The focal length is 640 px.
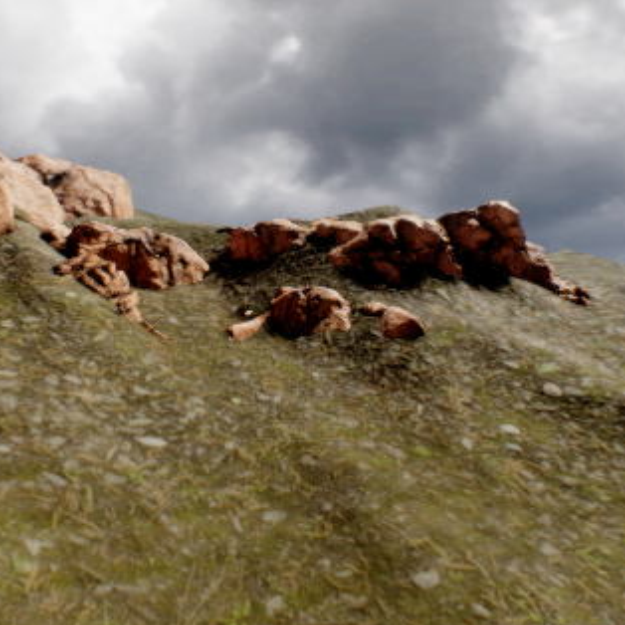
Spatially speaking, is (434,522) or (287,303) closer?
(434,522)

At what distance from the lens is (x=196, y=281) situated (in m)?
58.8

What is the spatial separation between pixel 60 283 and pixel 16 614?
28175 mm

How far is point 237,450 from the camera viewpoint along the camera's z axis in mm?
34882

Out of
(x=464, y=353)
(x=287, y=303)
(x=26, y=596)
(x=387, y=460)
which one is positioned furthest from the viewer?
(x=287, y=303)

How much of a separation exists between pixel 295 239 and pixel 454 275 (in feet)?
50.7

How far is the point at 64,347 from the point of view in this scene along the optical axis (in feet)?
130

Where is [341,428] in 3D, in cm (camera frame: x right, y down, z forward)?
(152, 645, 3768)

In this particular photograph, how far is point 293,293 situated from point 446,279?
13905mm

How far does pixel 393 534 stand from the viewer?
29553mm

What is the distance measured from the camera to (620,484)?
1421 inches

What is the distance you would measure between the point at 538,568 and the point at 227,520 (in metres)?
13.4

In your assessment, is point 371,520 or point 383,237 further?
point 383,237

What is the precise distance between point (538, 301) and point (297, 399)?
28314 mm

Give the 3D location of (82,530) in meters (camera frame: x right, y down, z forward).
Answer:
(-9.58, 8.86, 27.01)

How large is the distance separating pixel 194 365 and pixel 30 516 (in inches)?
695

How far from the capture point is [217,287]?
57872mm

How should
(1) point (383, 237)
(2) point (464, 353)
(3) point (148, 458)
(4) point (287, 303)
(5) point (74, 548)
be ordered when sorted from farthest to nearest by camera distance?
(1) point (383, 237), (4) point (287, 303), (2) point (464, 353), (3) point (148, 458), (5) point (74, 548)

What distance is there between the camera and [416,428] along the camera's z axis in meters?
38.6

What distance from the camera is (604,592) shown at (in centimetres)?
2860

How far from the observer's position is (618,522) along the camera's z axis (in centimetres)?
3362

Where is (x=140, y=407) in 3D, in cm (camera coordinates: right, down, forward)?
(-1000, 528, 3697)

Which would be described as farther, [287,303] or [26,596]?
[287,303]
